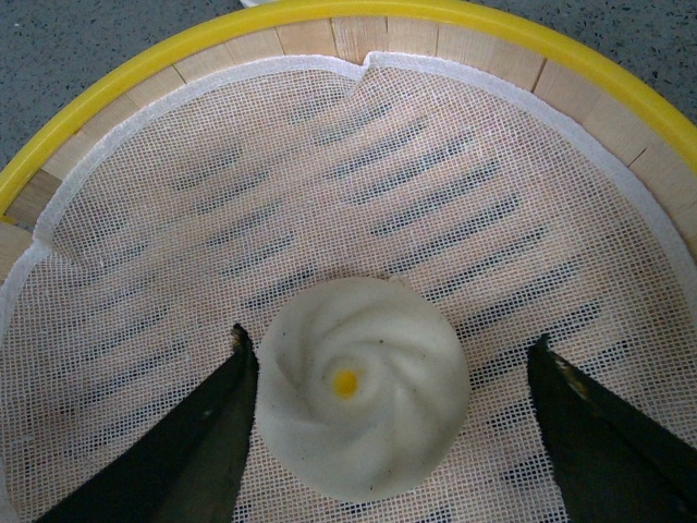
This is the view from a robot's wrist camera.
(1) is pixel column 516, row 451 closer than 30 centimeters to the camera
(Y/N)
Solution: Y
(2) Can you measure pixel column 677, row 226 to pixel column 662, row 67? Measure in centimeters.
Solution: around 9.8 centimeters
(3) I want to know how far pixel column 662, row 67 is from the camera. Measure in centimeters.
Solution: around 16.9 centimeters
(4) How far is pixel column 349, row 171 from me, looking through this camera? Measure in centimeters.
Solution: around 14.9 centimeters
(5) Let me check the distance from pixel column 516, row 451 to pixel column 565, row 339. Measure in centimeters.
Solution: around 3.4 centimeters
